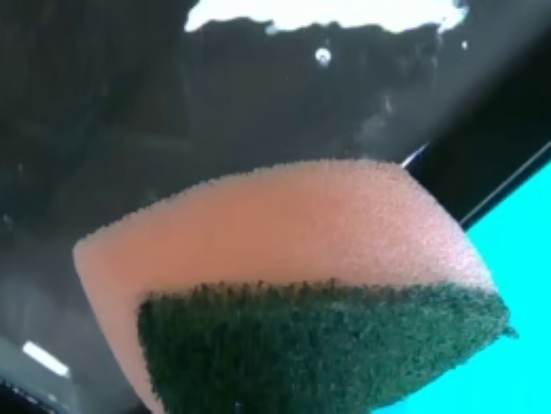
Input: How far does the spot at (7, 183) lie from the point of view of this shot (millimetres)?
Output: 231
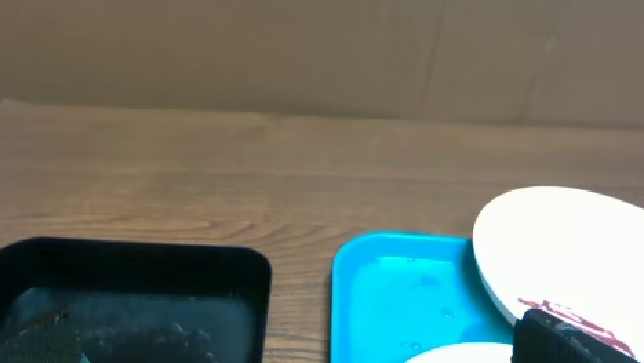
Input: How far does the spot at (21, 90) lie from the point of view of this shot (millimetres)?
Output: 597
